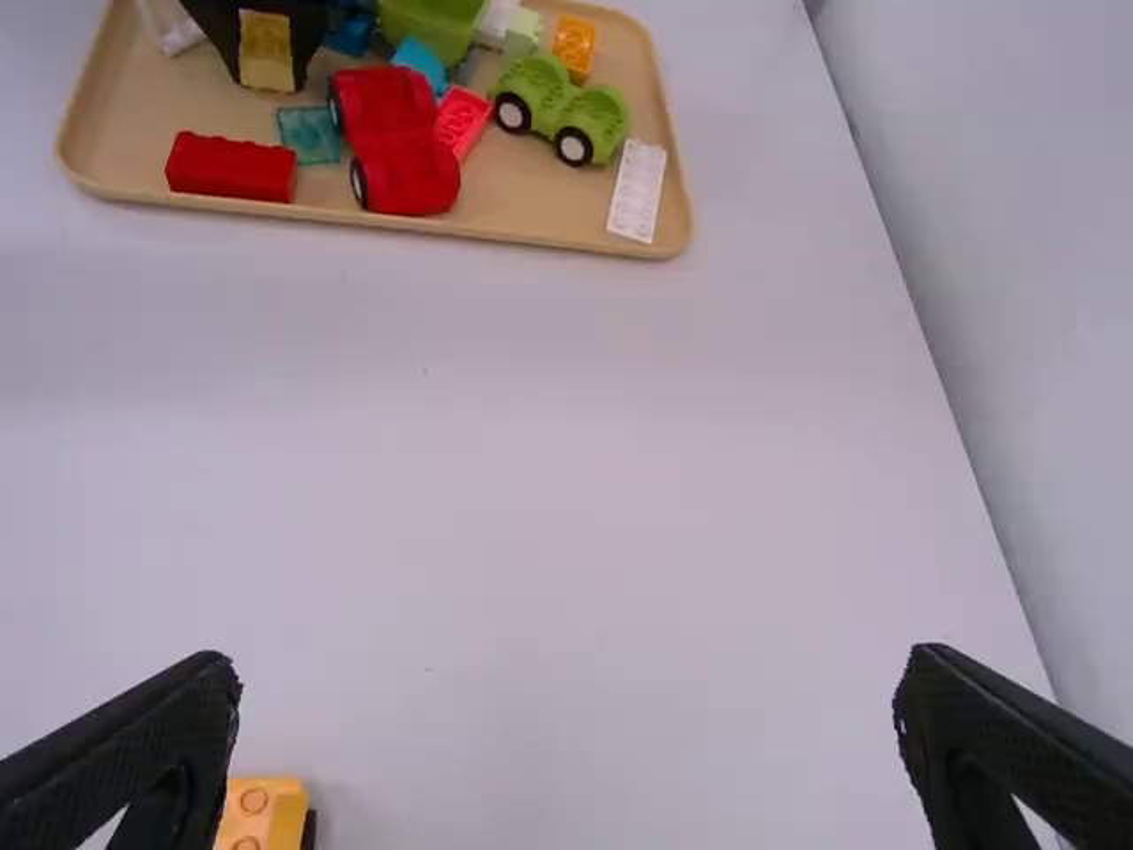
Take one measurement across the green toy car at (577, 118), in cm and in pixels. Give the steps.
Physical span ≈ 9.1 cm
Edge pixels: (501, 78), (621, 142)
Span in the image = √((621 - 501)² + (142 - 78)²) = 136 px
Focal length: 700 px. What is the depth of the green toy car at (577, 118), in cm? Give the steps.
Depth = focal length × physical span / span in the image = 700 × 9.1 / 136 = 46.8 cm
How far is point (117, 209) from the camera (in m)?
0.381
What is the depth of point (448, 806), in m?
0.283
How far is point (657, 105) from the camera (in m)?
0.538
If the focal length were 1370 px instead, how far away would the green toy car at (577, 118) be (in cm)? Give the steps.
Depth = focal length × physical span / span in the image = 1370 × 9.1 / 136 = 91.7 cm
